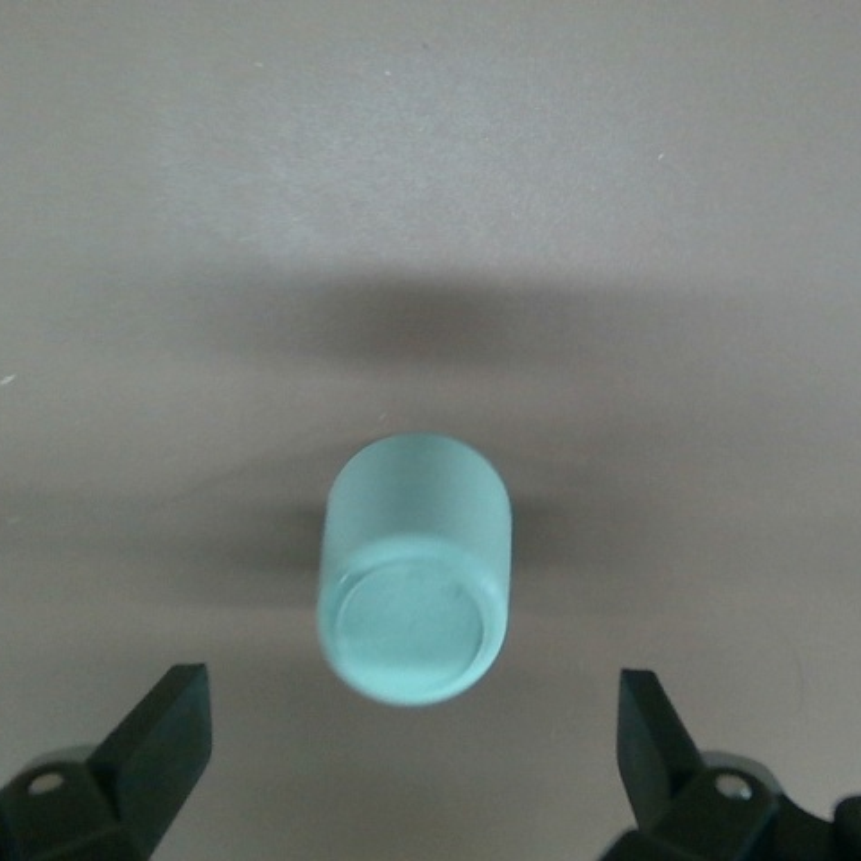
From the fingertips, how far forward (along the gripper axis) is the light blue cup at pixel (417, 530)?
Approximately 4.8 cm.

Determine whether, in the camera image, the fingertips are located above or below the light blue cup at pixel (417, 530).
Below.

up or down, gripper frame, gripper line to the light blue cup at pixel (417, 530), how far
Up 2.5 cm.

